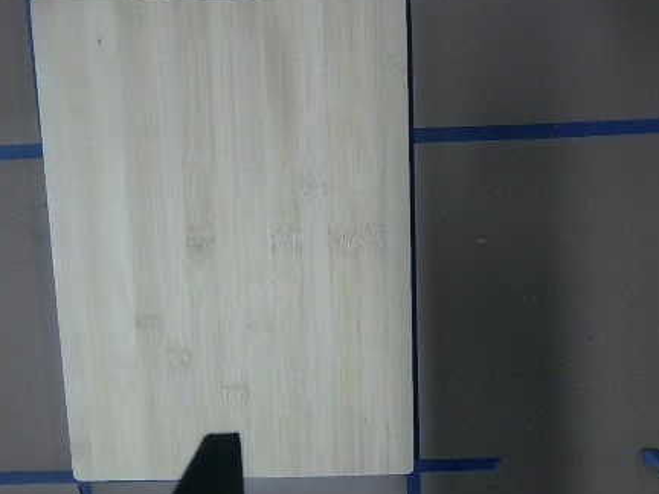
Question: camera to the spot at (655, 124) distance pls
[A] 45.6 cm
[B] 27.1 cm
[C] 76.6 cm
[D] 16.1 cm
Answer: A

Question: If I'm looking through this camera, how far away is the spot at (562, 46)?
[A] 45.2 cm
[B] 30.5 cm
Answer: A

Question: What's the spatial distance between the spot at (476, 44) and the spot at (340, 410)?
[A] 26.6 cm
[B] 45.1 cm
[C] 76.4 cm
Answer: A

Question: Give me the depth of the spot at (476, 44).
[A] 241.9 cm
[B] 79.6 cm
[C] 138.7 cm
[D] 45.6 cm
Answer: D

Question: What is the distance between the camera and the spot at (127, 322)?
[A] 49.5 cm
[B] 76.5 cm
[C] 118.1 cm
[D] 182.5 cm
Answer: A

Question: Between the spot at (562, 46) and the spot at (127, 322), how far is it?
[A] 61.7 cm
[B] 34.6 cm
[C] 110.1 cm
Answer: B

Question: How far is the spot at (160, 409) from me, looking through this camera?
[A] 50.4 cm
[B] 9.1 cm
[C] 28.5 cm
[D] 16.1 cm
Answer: A

